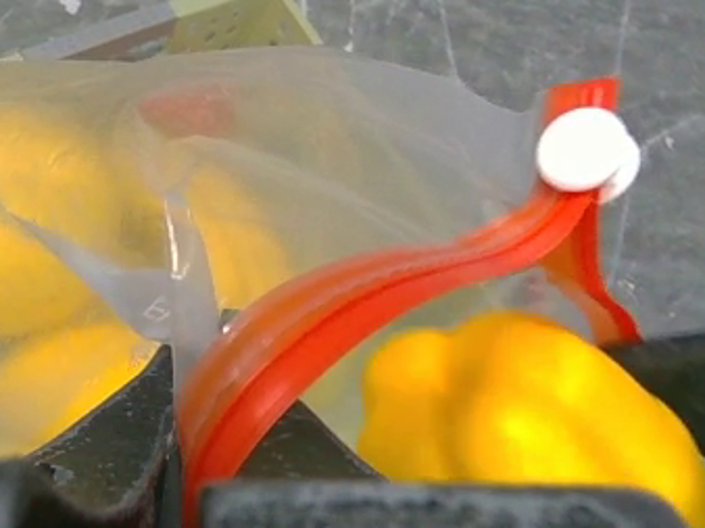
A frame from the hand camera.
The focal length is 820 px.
> camera to the surface at (470,349) longer than camera to the surface at (286,24)? Answer in JSON.
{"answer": false}
> camera to the surface at (589,153) longer than camera to the surface at (405,40)? Answer in JSON.
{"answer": false}
> camera to the surface at (138,468) longer than camera to the surface at (645,255)? Answer in JSON.
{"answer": false}
> How far away does the surface at (666,151) sit from the point where this was shot in cm? A rough figure will do. Answer in JSON.
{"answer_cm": 63}
> Please give distance of the surface at (645,255) from the surface at (138,468). I need it in cm. A rough figure will do. Answer in JSON.
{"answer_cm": 55}
> What is the direct line distance between the surface at (470,349) and the surface at (589,153) in cm? A rough figure will do. Answer in JSON.
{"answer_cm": 4}
